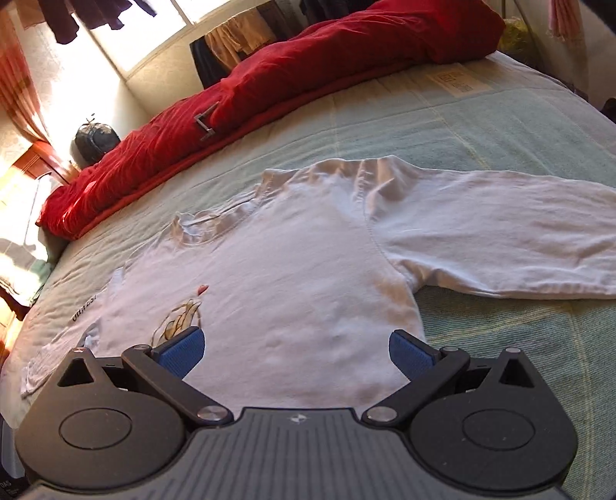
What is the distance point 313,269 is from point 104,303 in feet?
1.331

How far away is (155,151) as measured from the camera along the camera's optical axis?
68.1 centimetres

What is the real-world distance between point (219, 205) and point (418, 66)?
1.701 ft

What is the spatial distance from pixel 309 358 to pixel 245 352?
2.26 inches

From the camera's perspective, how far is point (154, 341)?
284 millimetres

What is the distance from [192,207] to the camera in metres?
0.476

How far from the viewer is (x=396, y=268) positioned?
203 millimetres

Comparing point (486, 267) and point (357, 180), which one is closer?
point (486, 267)

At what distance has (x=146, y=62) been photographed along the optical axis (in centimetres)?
175.7

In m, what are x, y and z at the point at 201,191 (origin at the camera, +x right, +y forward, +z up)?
(-0.180, 0.500, 0.135)

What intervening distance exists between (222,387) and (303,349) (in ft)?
0.245

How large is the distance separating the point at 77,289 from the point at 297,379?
65.9 cm

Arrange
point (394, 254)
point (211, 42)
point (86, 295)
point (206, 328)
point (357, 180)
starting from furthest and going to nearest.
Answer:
point (211, 42), point (86, 295), point (357, 180), point (206, 328), point (394, 254)

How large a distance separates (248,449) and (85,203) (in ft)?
3.686

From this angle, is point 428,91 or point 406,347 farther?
point 428,91

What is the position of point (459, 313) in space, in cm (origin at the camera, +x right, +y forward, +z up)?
(10.8, 16.9, -3.3)

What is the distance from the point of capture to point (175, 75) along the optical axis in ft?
6.167

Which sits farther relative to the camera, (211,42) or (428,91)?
(211,42)

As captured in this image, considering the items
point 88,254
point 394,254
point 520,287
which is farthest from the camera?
point 88,254

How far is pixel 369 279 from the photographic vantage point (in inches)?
8.28

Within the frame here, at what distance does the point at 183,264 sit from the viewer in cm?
36.2

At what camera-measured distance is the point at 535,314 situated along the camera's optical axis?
0.463ft

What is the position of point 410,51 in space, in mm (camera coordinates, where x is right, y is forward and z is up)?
(234, 443, 444)
